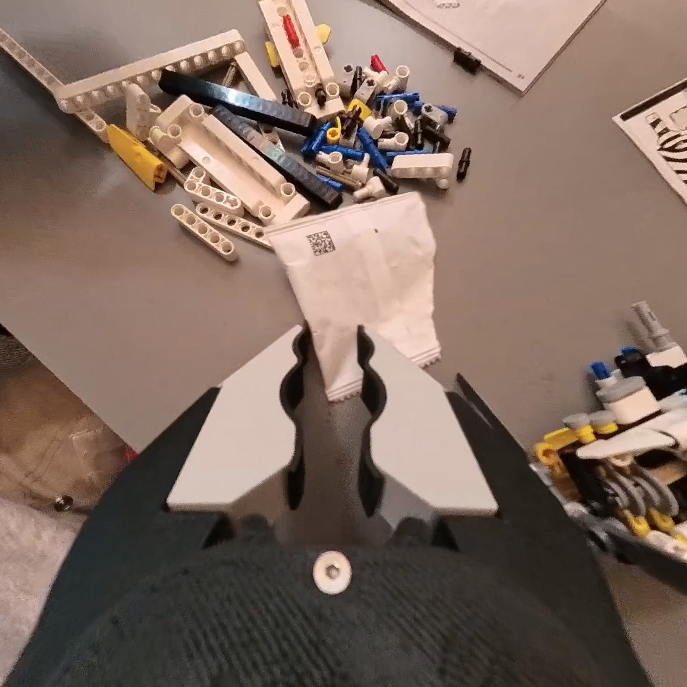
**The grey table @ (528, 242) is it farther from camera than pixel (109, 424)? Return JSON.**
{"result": true}

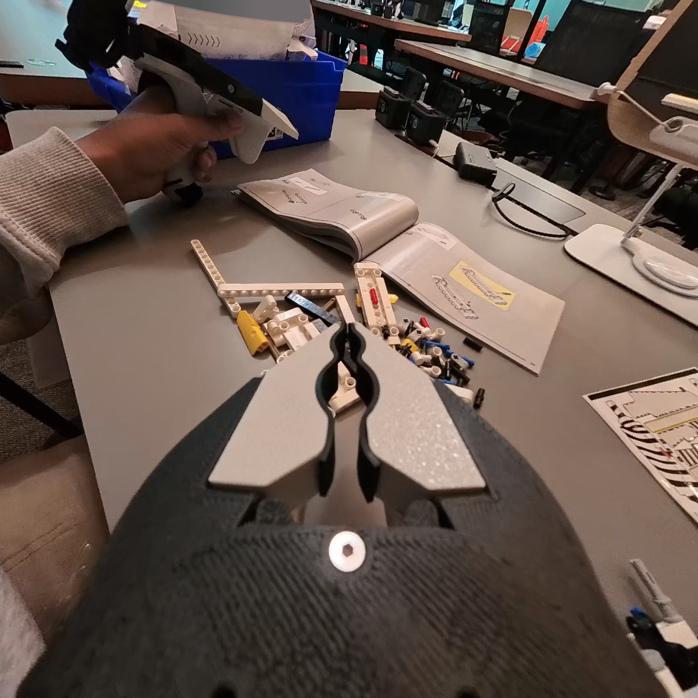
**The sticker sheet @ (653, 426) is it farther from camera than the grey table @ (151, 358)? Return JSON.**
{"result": true}

